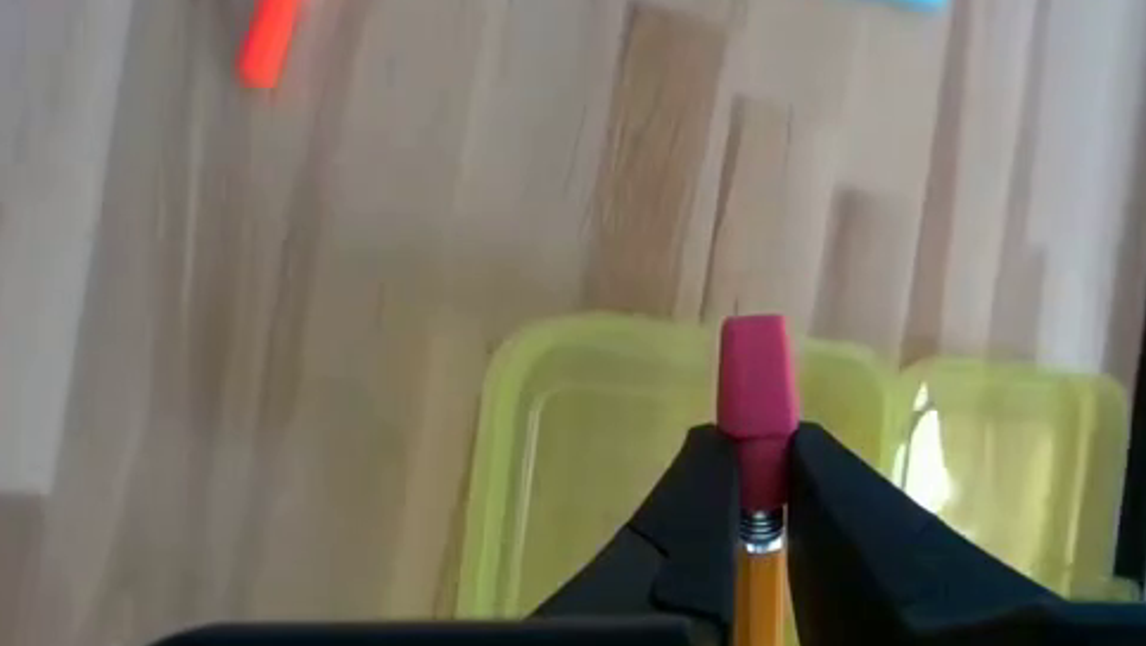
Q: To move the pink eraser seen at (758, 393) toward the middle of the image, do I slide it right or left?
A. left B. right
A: A.
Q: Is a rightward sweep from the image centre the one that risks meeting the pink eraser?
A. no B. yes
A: B.
